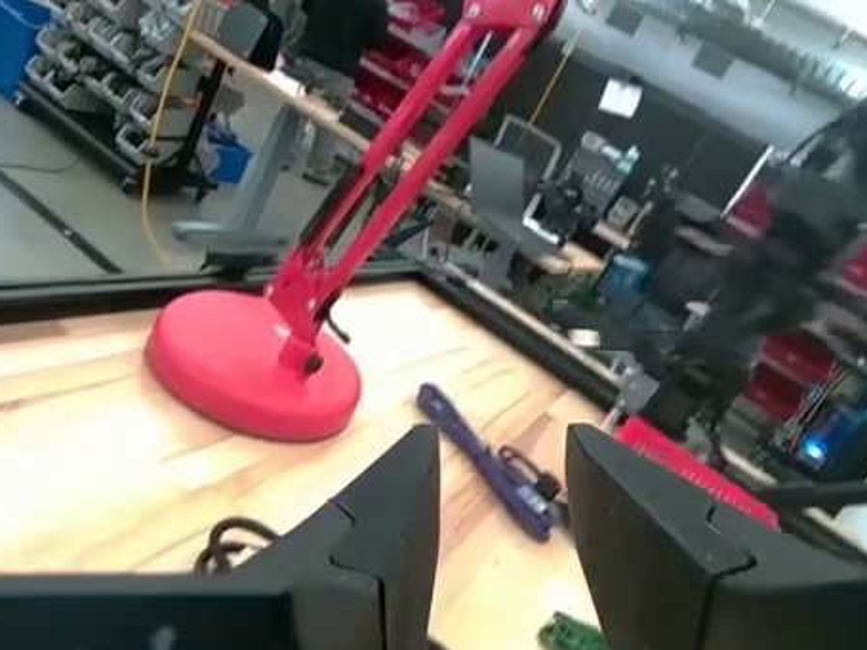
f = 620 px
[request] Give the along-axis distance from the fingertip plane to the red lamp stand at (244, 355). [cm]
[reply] Approx. 27.8 cm.
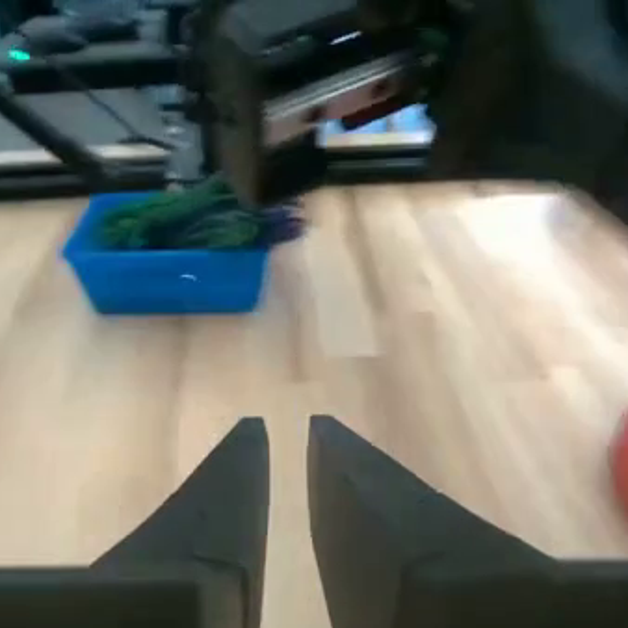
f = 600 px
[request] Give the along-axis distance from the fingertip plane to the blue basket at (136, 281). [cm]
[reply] Approx. 31.9 cm.
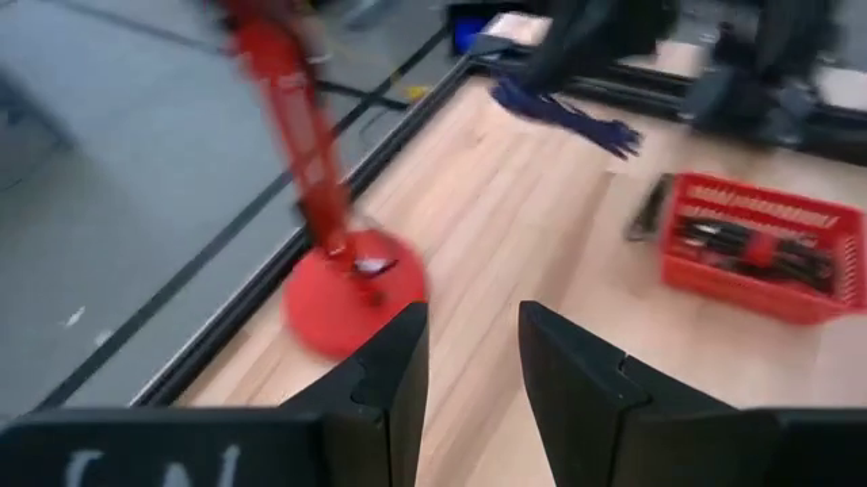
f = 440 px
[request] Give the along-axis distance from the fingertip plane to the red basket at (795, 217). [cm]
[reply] Approx. 29.8 cm.
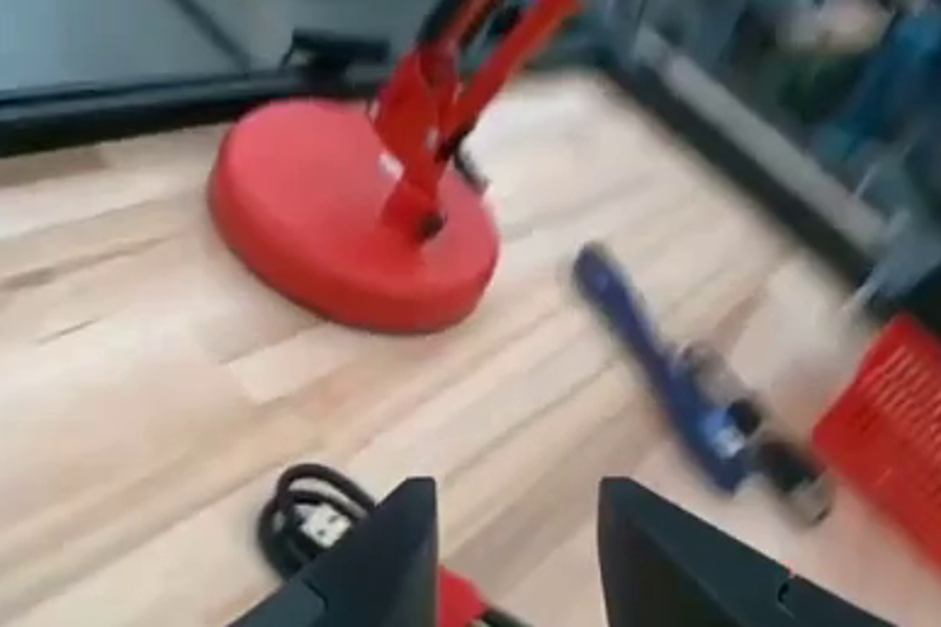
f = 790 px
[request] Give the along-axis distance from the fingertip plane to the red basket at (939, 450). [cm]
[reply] Approx. 29.0 cm.
